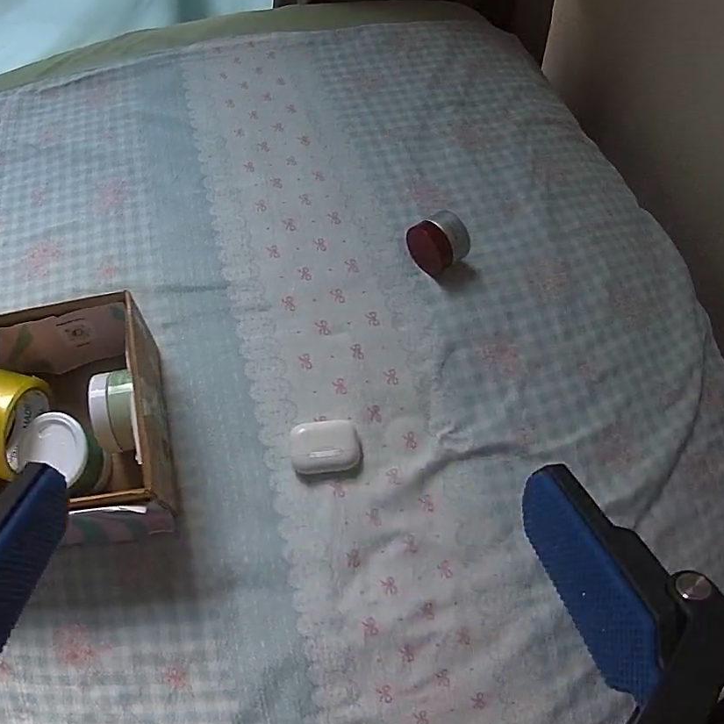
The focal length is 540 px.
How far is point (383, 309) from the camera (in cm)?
50.7
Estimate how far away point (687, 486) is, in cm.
39.0
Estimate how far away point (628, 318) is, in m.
0.481
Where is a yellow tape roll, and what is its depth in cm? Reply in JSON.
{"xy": [6, 399], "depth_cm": 38.1}
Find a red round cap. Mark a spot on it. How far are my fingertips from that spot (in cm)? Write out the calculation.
Where the fingertips would meet: at (295, 464), depth ≈ 12.9 cm
Red round cap: at (430, 245), depth ≈ 49.3 cm
Ahead = object depth - fingertip depth = 49.3 - 12.9 = 36.4 cm
Right of the fingertips ≈ 13.0 cm
Down from the fingertips ≈ -10.3 cm
Straight-line distance = sqrt(ahead^2 + right^2 + down^2) = sqrt(36.4^2 + 13.0^2 + (-10.3)^2) = 40.0 cm
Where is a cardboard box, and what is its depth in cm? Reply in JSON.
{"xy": [69, 340], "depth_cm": 44.6}
